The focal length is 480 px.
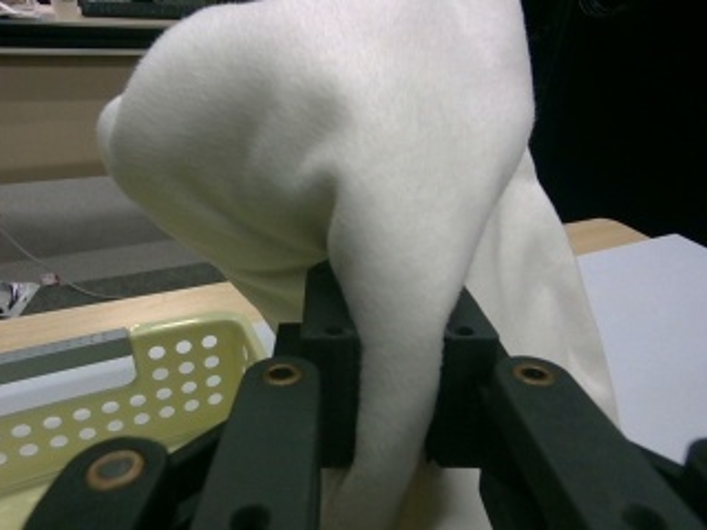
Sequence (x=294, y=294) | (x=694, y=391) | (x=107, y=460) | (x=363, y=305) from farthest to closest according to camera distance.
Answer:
1. (x=694, y=391)
2. (x=294, y=294)
3. (x=363, y=305)
4. (x=107, y=460)

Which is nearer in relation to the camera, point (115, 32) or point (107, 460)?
point (107, 460)

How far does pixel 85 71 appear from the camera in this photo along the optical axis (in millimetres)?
1315

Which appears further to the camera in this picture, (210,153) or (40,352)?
(40,352)

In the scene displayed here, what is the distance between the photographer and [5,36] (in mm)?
1174

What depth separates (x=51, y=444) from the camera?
26.5 cm

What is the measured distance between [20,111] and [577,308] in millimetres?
1589

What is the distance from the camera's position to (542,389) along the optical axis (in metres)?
0.068

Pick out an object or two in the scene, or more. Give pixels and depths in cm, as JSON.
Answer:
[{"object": "yellow basket", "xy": [36, 420], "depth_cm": 25.5}, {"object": "white towel", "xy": [334, 155], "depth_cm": 7.2}]

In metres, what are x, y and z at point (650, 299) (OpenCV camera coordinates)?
(0.308, 0.036, 0.506)

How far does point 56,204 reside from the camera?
2.012 meters

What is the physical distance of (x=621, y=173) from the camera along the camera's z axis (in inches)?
48.32

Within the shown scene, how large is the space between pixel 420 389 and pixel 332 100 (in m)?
0.047

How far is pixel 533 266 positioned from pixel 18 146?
5.303 feet

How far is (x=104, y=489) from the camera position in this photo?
52 mm

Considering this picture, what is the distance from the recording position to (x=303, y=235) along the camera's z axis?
8.8 cm

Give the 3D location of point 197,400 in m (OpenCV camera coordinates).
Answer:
(-0.098, 0.086, 0.298)

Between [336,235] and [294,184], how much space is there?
0.011m
